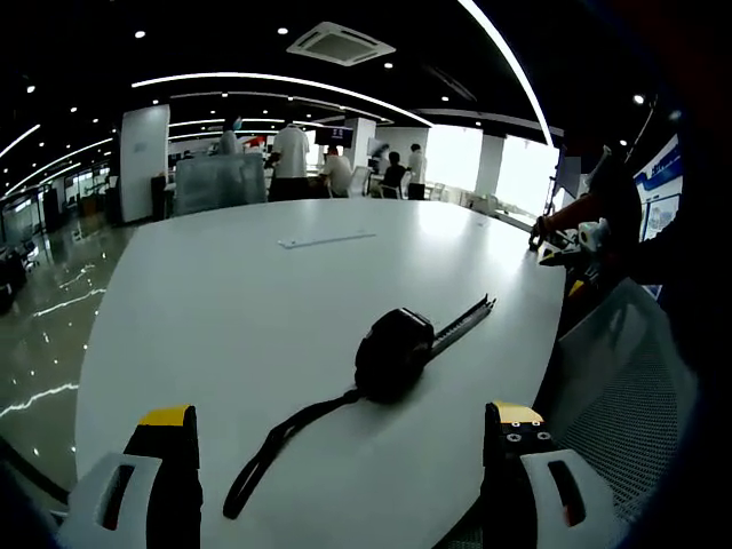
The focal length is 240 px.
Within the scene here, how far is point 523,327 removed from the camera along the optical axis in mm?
356

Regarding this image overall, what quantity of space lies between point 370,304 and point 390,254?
21.9 cm

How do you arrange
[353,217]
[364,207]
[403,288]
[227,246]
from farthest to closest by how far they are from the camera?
1. [364,207]
2. [353,217]
3. [227,246]
4. [403,288]

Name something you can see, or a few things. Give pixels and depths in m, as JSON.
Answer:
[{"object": "tape measure", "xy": [391, 353], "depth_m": 0.216}]

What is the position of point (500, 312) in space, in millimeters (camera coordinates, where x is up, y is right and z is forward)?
(-48, 266, 389)

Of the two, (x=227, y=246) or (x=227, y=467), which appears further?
(x=227, y=246)

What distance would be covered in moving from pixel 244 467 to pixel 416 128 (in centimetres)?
721.0

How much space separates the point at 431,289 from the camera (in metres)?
0.431

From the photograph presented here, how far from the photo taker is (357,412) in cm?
21.1

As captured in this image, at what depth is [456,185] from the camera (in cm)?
531.5

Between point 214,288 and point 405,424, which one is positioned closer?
point 405,424

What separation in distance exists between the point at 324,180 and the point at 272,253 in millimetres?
2963

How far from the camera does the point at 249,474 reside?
138 millimetres

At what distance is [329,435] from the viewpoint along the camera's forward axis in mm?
186

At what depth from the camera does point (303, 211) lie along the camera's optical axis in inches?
32.60

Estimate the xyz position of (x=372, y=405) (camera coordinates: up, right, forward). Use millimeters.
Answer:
(-118, 16, 219)

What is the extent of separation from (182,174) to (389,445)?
4.146 feet

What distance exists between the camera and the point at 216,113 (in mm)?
4264
